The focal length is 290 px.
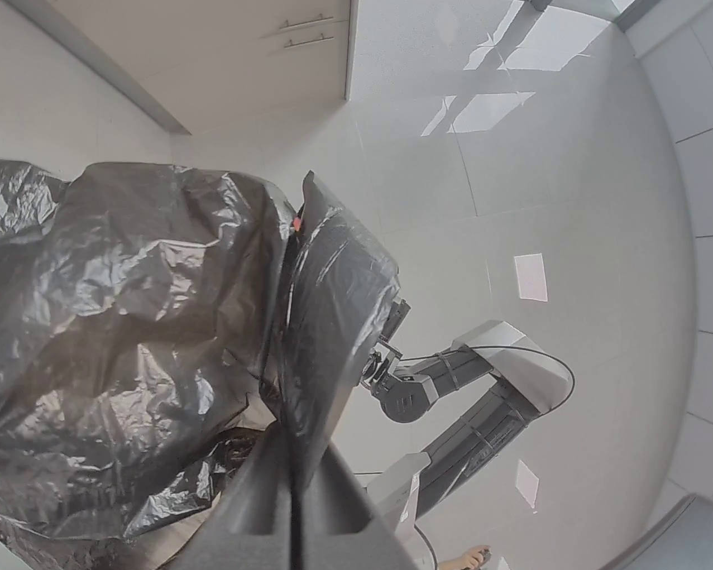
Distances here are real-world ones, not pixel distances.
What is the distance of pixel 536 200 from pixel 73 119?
64.59 inches

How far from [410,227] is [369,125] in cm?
43.3

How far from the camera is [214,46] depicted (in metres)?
0.587

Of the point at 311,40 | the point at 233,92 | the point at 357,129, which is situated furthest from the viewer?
the point at 357,129

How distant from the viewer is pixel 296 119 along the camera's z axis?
3.412 ft

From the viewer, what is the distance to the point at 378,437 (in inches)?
43.51

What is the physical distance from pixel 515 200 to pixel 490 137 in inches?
11.08

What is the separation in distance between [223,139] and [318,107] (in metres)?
0.414

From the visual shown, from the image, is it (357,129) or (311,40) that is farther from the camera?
(357,129)

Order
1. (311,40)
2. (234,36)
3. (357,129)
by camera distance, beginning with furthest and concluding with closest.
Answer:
(357,129)
(311,40)
(234,36)

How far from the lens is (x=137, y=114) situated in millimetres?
744

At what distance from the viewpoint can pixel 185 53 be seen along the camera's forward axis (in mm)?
567

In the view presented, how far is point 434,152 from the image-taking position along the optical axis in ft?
3.599

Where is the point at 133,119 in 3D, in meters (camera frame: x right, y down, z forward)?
(-0.749, -0.588, 0.722)

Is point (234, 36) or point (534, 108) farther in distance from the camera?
point (534, 108)

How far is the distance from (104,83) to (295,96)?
68.7 centimetres

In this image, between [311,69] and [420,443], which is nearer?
[311,69]

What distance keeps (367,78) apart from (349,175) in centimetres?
44.8

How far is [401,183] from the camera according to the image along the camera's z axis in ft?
3.573

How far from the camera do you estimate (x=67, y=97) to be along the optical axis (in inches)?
16.15

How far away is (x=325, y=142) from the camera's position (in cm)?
105.6

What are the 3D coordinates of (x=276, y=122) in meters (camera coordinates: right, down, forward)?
(-0.298, -0.656, 1.033)

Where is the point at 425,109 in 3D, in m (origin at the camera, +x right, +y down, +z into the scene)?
(0.308, -0.710, 1.087)
